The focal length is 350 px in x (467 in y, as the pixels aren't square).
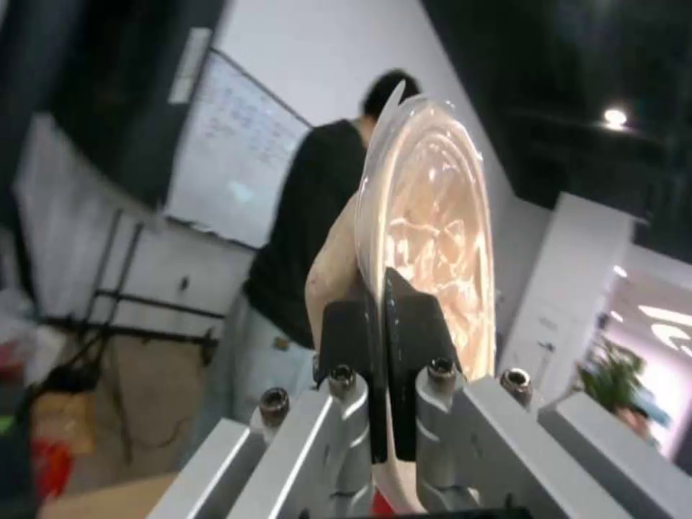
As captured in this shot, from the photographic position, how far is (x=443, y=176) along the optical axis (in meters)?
0.191

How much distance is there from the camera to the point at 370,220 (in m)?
0.135

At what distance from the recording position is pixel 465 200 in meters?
0.204

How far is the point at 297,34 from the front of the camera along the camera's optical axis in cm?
253.0

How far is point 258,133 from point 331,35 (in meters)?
0.803

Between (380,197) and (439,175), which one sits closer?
(380,197)

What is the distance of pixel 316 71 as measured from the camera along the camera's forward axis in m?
2.699

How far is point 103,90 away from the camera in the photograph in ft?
1.830

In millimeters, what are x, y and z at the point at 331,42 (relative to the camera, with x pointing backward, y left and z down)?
(-2705, 108, -1284)

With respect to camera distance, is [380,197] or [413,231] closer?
[380,197]

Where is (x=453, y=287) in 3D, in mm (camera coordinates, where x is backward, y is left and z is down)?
(-204, -63, 10)

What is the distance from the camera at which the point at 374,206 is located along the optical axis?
136 millimetres

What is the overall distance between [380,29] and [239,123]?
1.347 m

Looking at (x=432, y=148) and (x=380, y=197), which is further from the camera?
(x=432, y=148)

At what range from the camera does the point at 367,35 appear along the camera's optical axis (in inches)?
113.79

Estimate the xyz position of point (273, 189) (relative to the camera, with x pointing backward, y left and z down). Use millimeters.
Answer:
(-2766, 560, -448)

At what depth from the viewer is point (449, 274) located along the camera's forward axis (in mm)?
204

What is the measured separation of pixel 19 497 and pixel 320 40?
2672 mm

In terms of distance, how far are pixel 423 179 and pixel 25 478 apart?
57.8 cm

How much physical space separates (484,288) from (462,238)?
2.7cm

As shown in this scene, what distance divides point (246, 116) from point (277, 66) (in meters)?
0.346
